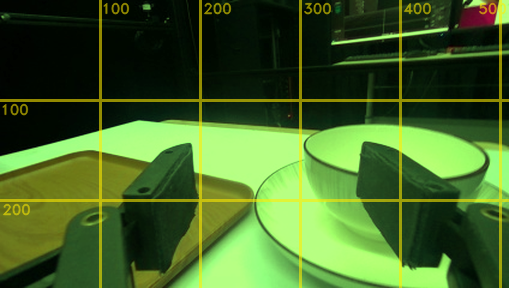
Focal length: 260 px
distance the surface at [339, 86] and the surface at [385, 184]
distance from the surface at [339, 86] to the surface at [385, 184] is roughly 1.84 metres
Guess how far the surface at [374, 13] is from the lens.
As far as I can tell, the surface at [374, 13] is 1.49 metres from the camera.
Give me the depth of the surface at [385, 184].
Relative to the camera, the surface at [385, 184] sits at a depth of 0.08 metres.
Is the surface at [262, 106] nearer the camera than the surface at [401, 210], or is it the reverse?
From the camera's viewpoint, the closer of the surface at [262, 106] and the surface at [401, 210] is the surface at [401, 210].
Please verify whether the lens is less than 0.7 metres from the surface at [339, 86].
Nope.
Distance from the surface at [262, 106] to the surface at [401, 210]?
The segment joining the surface at [401, 210] and the surface at [262, 106] has a length of 1.69 metres.
